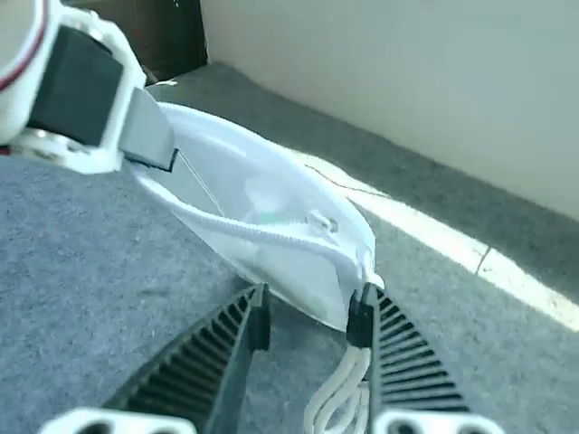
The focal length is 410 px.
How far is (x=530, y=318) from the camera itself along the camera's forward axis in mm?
350

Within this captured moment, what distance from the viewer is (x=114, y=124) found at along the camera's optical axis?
0.14 metres

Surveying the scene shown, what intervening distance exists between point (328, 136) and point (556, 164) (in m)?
0.28

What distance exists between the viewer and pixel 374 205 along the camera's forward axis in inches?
18.15

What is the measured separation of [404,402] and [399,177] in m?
0.44

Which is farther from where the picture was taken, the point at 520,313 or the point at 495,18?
the point at 495,18

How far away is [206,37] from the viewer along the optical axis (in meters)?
0.75

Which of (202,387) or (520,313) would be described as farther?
(520,313)

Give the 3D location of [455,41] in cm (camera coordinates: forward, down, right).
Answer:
(43.3, -18.7, 16.4)

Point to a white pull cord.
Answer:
[336,391]

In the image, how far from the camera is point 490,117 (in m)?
0.45

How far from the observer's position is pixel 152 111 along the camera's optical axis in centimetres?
16.0

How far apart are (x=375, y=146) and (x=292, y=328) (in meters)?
0.30

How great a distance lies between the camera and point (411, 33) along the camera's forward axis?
463 mm

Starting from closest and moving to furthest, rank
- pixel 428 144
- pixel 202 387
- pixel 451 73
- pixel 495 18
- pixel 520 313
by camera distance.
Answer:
pixel 202 387 < pixel 520 313 < pixel 495 18 < pixel 451 73 < pixel 428 144

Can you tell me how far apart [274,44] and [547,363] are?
0.54 metres

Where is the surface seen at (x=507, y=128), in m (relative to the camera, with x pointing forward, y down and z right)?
(0.444, -0.096, 0.225)

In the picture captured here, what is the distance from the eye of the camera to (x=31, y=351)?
1.090ft
